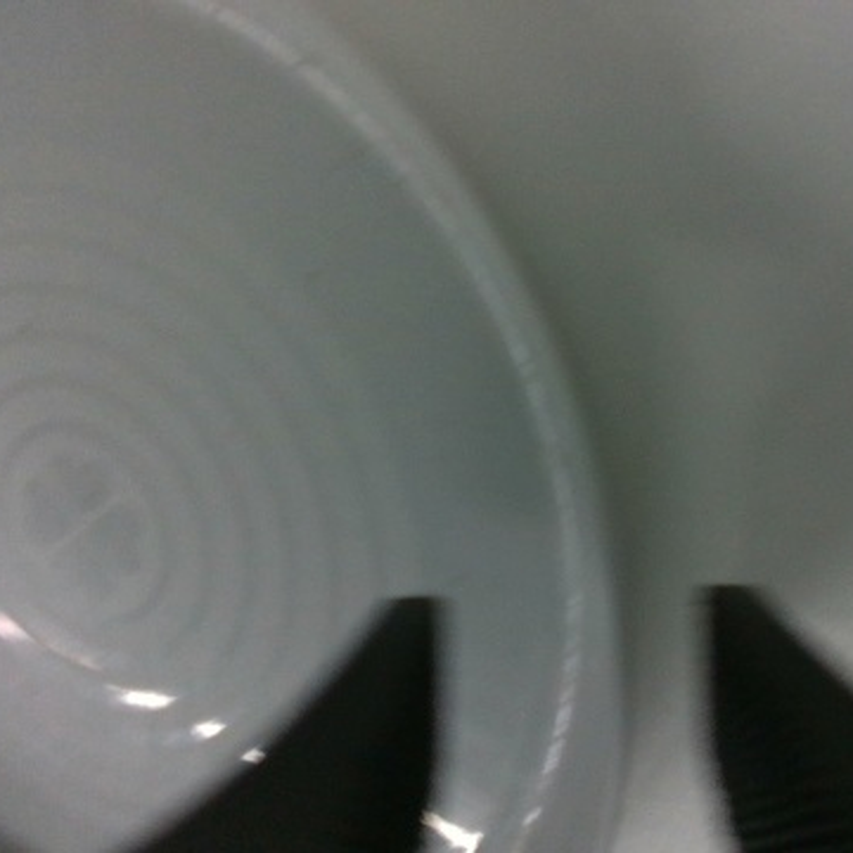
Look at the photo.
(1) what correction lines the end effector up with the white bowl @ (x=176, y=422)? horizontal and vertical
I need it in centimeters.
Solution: Left by 5.6 centimeters, then up by 2.1 centimeters
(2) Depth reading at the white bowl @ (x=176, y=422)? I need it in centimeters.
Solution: 14.7 centimeters
